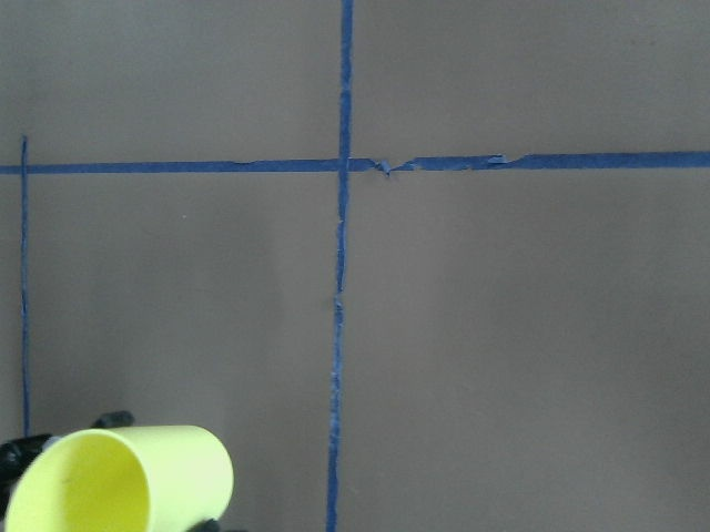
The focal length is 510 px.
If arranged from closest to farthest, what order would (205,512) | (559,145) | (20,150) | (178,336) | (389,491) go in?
(205,512), (559,145), (389,491), (178,336), (20,150)

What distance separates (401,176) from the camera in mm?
393

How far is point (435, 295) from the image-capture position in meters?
0.386

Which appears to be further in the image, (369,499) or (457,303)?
(369,499)

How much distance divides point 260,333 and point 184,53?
0.267 metres

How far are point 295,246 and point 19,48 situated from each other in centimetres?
41.9

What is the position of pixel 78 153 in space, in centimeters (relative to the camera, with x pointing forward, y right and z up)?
(53.8, -29.2, 11.7)

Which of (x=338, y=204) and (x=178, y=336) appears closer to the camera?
(x=338, y=204)

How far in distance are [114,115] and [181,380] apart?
10.73 inches

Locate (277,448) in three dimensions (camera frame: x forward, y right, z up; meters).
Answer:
(0.451, -0.069, -0.162)

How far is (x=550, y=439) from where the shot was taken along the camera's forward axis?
0.357 meters

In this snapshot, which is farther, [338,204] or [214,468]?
[338,204]

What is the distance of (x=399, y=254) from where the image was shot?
396 millimetres

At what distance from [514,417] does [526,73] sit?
0.241 m

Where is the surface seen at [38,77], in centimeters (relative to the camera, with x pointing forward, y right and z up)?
(55.9, -34.8, 20.5)

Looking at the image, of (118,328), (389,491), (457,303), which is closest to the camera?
(457,303)

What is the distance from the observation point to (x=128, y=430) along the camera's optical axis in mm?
255

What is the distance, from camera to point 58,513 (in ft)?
0.859

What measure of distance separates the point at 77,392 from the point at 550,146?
530 millimetres

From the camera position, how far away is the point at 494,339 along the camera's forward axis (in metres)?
0.370

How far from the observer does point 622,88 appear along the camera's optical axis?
329mm

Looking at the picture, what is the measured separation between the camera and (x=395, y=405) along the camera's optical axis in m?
0.404

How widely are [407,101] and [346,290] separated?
15.5 centimetres
